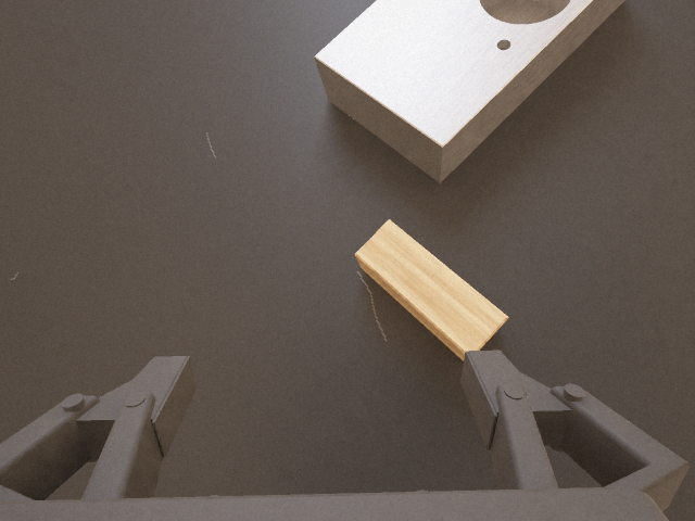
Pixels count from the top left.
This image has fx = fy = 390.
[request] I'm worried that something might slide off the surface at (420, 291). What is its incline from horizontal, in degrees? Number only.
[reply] 0
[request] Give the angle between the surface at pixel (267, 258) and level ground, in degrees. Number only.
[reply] 0
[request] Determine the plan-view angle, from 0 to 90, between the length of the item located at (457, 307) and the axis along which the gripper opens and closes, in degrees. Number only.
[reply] 47
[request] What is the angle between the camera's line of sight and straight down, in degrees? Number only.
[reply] 21
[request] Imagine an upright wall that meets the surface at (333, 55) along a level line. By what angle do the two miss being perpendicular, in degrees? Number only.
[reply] 0
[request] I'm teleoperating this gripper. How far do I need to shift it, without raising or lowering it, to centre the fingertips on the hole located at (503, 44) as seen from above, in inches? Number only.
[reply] 6.3
